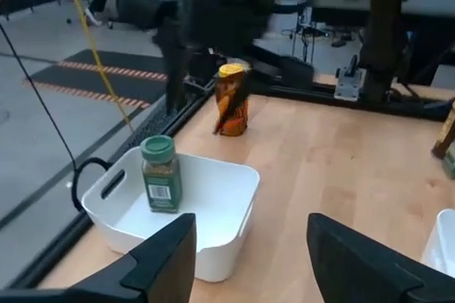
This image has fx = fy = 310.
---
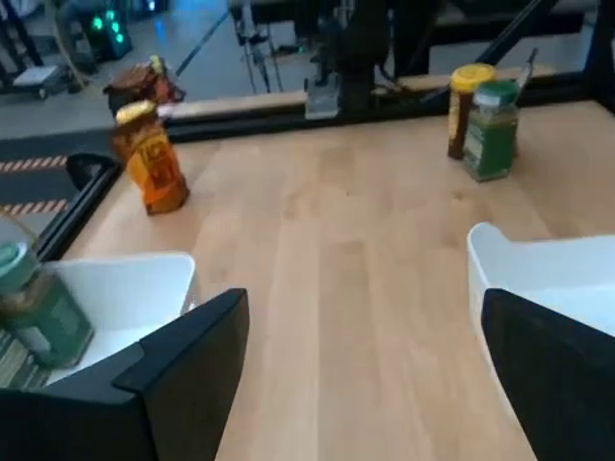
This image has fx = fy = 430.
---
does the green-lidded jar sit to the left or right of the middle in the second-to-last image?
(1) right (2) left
2
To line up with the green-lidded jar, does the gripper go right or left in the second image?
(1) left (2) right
1
